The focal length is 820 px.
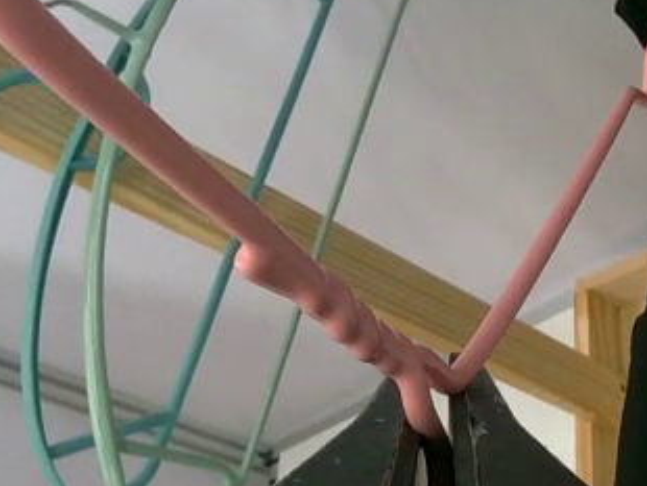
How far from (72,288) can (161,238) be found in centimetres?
13.6

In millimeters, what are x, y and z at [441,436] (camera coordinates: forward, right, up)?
(103, 15, -25)

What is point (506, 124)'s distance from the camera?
0.642 metres

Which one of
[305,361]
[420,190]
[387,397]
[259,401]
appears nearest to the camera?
[387,397]

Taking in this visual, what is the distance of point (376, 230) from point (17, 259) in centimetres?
35.0

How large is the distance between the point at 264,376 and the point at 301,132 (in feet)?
1.293

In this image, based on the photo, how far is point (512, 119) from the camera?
2.091 feet

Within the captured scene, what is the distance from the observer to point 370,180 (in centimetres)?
70.7

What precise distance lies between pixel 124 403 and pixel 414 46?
2.077ft

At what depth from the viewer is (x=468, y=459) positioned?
0.093 meters

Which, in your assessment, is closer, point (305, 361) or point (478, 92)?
point (478, 92)

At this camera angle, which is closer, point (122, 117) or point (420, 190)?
point (122, 117)

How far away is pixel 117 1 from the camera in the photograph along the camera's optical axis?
1.952 feet

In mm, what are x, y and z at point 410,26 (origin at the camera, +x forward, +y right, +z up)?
(581, 62, 154)

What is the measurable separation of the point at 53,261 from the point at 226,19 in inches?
13.94

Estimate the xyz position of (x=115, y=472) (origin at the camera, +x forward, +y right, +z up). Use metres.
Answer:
(0.333, -0.079, -0.090)

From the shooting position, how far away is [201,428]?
3.566 feet

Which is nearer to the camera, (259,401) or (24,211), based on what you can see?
(24,211)

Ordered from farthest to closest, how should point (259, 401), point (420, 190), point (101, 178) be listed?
point (259, 401) > point (420, 190) > point (101, 178)

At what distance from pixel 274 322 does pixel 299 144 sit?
265 mm

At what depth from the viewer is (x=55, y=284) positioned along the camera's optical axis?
2.840 feet

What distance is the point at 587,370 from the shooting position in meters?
0.615

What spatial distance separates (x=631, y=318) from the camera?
69.2 centimetres
